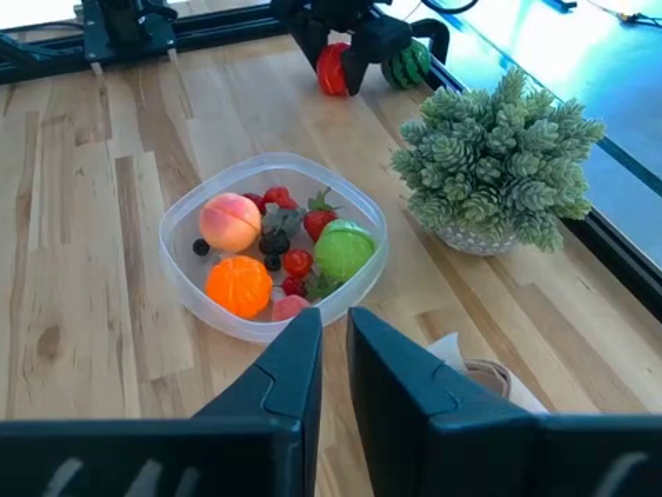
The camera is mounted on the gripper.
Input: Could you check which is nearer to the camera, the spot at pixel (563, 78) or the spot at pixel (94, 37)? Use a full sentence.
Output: From the camera's viewpoint, the closer of the spot at pixel (563, 78) and the spot at pixel (94, 37) is the spot at pixel (94, 37).
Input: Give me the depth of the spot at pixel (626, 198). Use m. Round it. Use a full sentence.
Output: The distance from the camera to the spot at pixel (626, 198) comes out to 1.98 m.
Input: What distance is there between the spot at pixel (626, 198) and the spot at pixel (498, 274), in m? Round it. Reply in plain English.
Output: Straight-line distance, the spot at pixel (626, 198) to the spot at pixel (498, 274): 1.90 m.
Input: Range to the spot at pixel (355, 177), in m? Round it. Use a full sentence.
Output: The z-distance from the camera to the spot at pixel (355, 177) is 0.52 m.
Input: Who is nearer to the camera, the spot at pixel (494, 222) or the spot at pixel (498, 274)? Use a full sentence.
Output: Of the two, the spot at pixel (494, 222) and the spot at pixel (498, 274), the one nearest the camera is the spot at pixel (494, 222).
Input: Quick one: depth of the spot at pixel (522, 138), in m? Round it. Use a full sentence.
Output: The z-distance from the camera to the spot at pixel (522, 138) is 0.35 m.
